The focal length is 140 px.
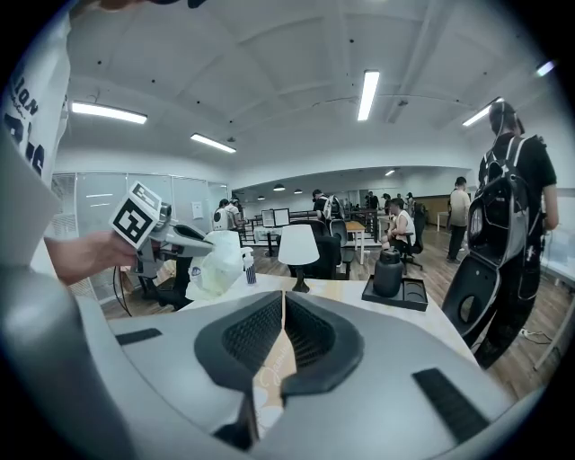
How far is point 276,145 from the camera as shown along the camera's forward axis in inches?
149.62

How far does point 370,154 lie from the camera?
2.948m

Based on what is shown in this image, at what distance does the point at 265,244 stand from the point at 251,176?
2401 millimetres

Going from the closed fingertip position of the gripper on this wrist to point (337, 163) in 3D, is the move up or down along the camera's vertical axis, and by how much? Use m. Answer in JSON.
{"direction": "up", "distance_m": 1.721}

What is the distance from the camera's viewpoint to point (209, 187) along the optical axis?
12.549 feet

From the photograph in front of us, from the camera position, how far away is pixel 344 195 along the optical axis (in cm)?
513.6

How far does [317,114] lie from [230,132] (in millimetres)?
2448

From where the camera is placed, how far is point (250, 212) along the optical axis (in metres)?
6.365

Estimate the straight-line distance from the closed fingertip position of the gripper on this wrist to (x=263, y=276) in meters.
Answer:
0.895

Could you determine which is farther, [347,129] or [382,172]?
[382,172]

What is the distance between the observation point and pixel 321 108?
262.2 centimetres

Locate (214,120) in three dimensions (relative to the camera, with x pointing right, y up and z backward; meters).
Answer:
(-1.780, 2.644, -2.659)

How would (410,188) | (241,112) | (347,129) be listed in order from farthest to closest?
(410,188) > (347,129) > (241,112)

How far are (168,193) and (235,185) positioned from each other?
7.483 feet

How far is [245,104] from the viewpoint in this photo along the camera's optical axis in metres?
2.419

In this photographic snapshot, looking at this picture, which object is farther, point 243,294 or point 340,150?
point 340,150

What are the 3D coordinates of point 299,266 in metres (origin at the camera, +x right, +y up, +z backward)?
(0.074, -0.212, -0.701)

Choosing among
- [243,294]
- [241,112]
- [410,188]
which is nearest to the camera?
[243,294]

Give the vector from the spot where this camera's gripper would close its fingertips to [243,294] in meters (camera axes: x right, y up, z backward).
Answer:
(-0.239, -0.339, -0.614)

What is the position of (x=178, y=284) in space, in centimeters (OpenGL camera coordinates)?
(-106.7, -57.7, -108.7)

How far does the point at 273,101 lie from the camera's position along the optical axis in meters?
2.467

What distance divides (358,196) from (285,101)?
163.98 inches

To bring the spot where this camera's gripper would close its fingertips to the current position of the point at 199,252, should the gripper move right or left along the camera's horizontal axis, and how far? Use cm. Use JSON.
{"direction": "left", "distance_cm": 14.8}

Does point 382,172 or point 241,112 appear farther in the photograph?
point 382,172

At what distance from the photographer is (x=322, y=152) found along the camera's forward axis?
3380 mm

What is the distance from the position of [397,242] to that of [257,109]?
4.060m

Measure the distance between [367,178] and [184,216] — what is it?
20.598 feet
